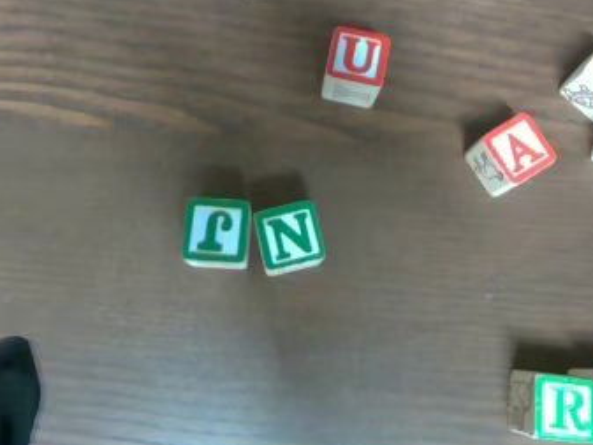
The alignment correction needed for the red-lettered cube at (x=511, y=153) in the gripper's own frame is 10.1 centimetres right and 4.9 centimetres down.
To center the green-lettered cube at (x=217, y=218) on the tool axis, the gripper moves 4.5 centimetres left and 6.8 centimetres down.
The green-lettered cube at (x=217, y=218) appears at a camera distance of 27.2 centimetres.
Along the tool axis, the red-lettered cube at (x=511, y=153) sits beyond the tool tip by 19.5 centimetres.
